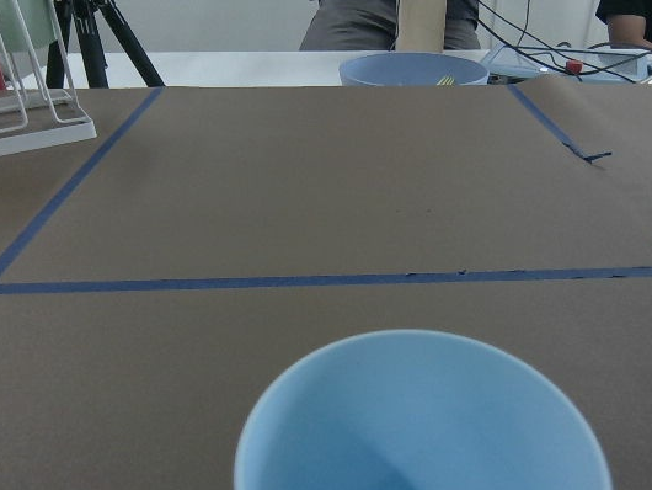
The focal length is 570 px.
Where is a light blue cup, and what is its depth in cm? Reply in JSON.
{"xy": [404, 443], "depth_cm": 16.0}
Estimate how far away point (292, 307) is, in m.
0.302
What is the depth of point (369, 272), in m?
0.330
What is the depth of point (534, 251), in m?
0.351
